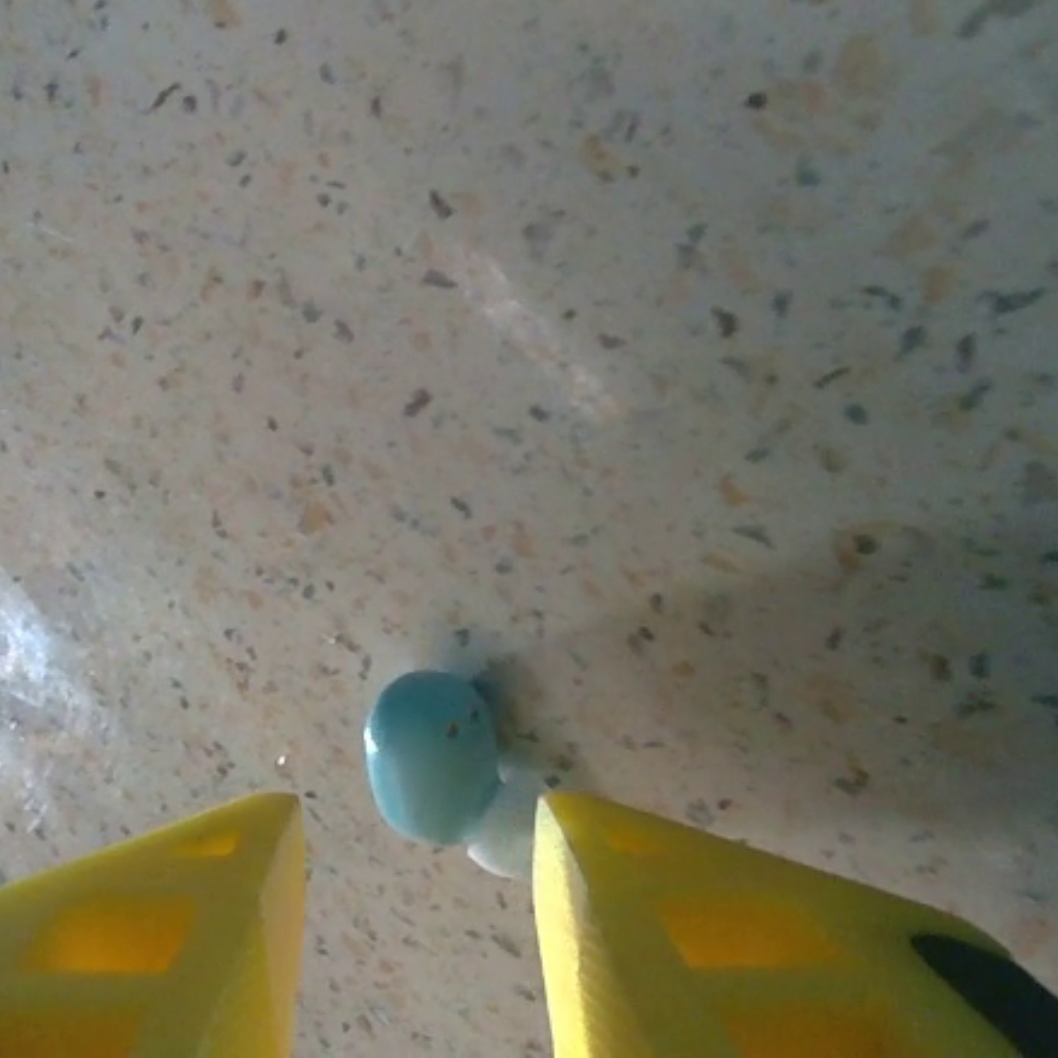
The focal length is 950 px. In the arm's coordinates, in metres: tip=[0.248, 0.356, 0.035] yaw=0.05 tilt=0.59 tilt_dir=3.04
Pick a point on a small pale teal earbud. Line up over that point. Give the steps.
Small pale teal earbud: pixel (430, 733)
Going straight down, the gripper lands at: (532, 714)
Offset right in the image: about -0.008 m
Offset up in the image: about 0.000 m
Image right, in the arm's axes = (cos(yaw), sin(yaw)) = (cos(0.05), sin(0.05)) = (0.999, 0.050)
Image up, in the arm's axes = (-sin(yaw), cos(yaw)) = (-0.050, 0.999)
Move = offset right * image right + offset up * image up = -0.008 * (0.999, 0.050) + 0.000 * (-0.050, 0.999) = (-0.008, 0.000) m
Goal = tip + move = (0.248, 0.356) + (-0.008, 0.000) = (0.240, 0.356) m
Distance to move = sqrt((-0.008)^2 + 0.000^2) = 0.008 m
Lined up to begin with (within 0.02 m)? 0.008 < 0.02, so yes
